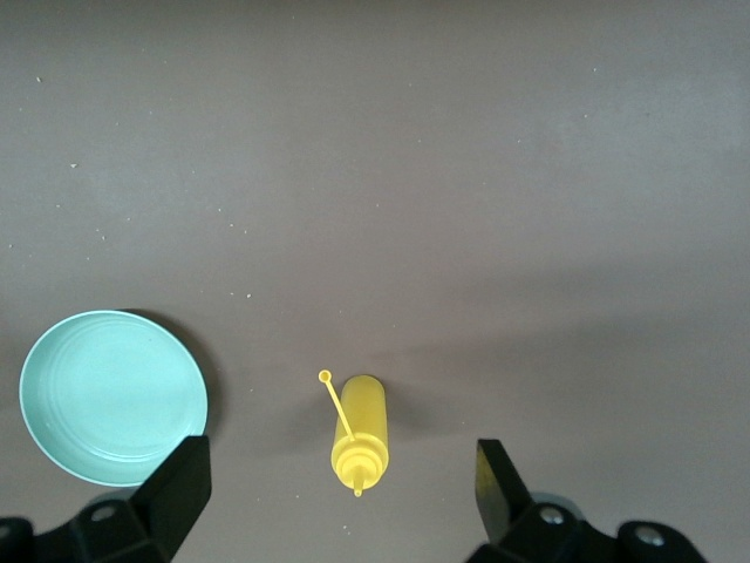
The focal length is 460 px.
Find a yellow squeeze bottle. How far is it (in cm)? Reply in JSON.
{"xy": [358, 432], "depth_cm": 37.5}
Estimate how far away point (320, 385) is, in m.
0.505
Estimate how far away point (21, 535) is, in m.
0.098
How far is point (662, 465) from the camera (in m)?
0.522
